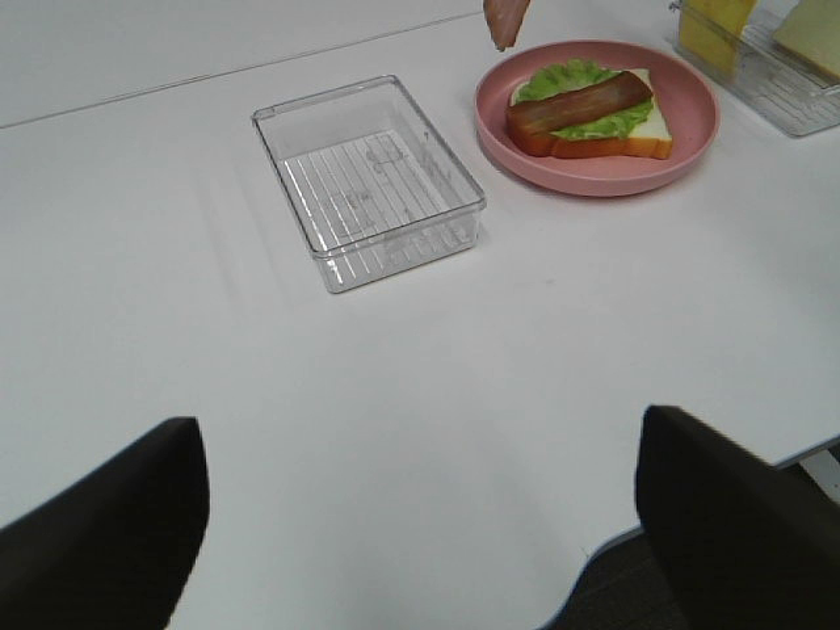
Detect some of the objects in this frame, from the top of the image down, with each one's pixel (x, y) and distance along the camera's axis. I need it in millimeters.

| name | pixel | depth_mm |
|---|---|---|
| bread slice | [810, 30] | 630 |
| yellow cheese block | [718, 50] | 621 |
| green lettuce leaf | [550, 80] | 601 |
| bacon strip | [624, 91] | 569 |
| pink plate | [691, 109] | 579 |
| bread slice | [651, 138] | 544 |

